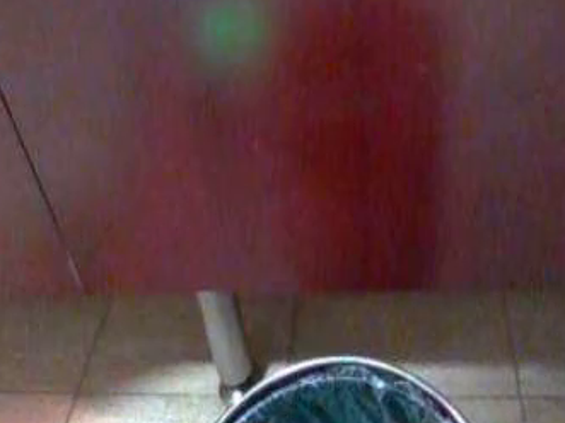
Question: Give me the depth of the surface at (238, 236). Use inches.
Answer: 21.3 in

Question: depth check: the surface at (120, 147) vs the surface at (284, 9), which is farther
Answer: the surface at (120, 147)

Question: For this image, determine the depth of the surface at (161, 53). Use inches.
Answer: 18.0 in

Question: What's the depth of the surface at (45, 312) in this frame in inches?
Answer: 36.2 in

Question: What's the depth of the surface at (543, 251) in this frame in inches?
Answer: 19.8 in

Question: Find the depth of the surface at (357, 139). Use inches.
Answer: 18.6 in

